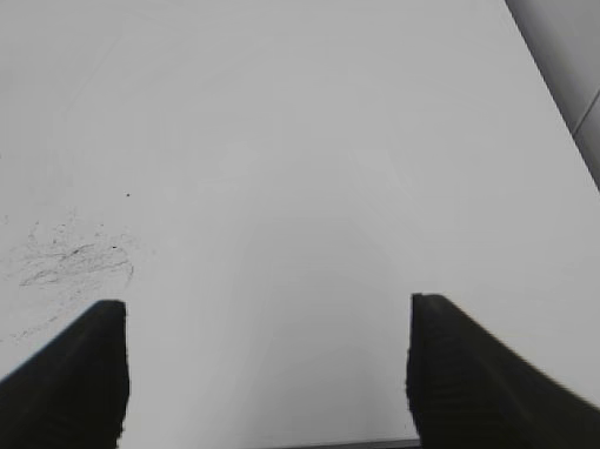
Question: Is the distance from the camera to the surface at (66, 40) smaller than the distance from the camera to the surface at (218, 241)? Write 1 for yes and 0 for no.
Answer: 0

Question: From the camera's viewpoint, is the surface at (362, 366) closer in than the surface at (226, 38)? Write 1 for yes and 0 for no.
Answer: 1

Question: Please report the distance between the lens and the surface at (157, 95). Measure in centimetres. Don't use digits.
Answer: forty-eight centimetres

